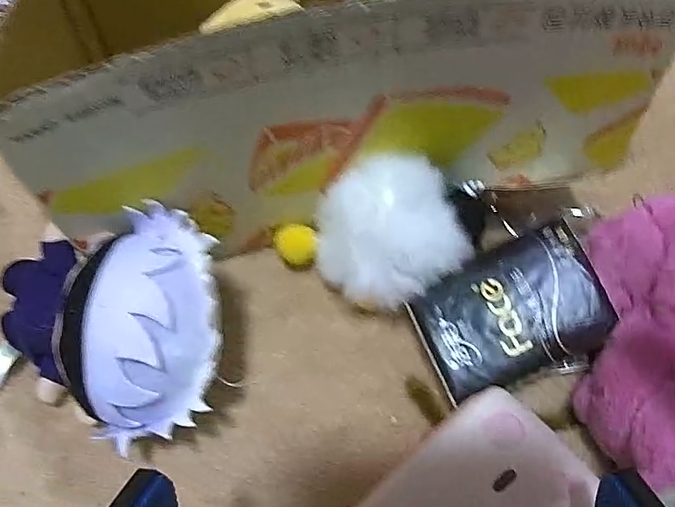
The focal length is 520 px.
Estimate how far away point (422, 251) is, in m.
0.170
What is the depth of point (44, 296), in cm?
16.7
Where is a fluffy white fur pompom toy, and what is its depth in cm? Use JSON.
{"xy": [391, 233], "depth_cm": 16.9}
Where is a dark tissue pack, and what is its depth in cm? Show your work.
Pixel: (528, 306)
Edges: (429, 355), (596, 276)
Apparent size = √((596 - 429)² + (355 - 276)²) = 185 px
Physical size ≈ 6.4 cm
Depth = focal length · physical size / apparent size = 520 · 6.4 / 185 = 18.0 cm
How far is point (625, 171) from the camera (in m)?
0.234
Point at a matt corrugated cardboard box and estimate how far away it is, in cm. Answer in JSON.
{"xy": [485, 19], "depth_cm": 13.1}
